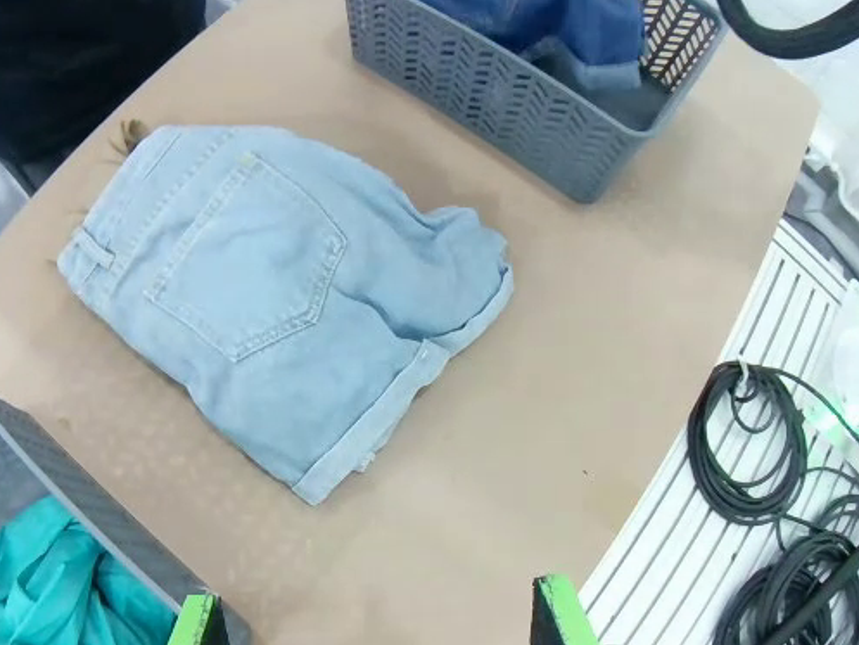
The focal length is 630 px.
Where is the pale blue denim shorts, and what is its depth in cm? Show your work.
Location: (263, 263)
Edges: (184, 384), (371, 168)
Apparent size = √((371 - 184)² + (384 - 168)²) = 286 px
Actual size ≈ 20.7 cm
Depth = focal length × actual size / apparent size = 630 × 20.7 / 286 = 45.6 cm
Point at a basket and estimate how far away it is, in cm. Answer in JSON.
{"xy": [574, 140], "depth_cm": 44.6}
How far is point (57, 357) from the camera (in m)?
0.486
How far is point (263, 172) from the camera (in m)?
0.430
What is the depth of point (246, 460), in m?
0.470
